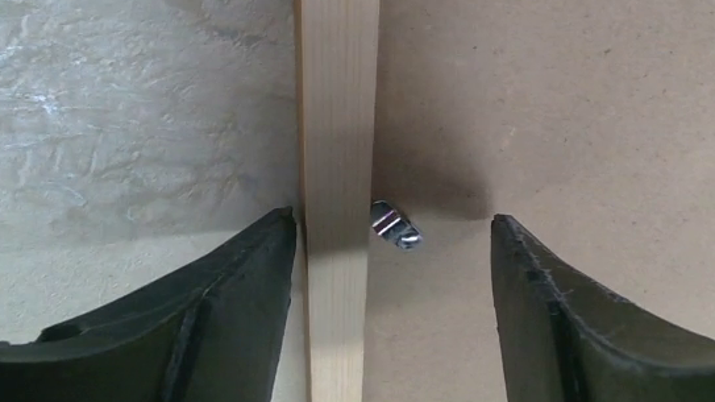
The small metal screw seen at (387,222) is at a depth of fifteen centimetres.
